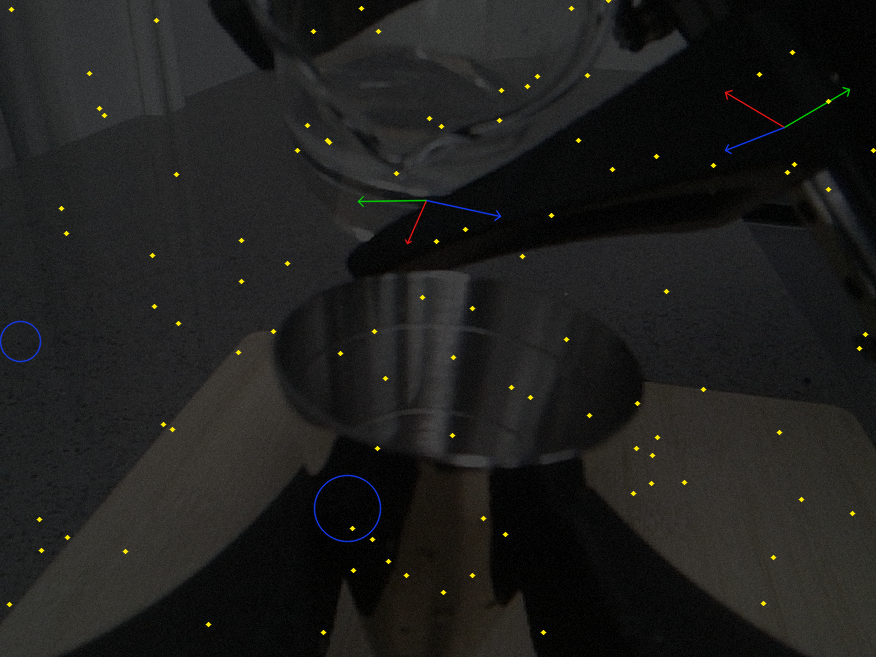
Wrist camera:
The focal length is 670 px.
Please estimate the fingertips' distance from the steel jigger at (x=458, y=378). 2.2 centimetres
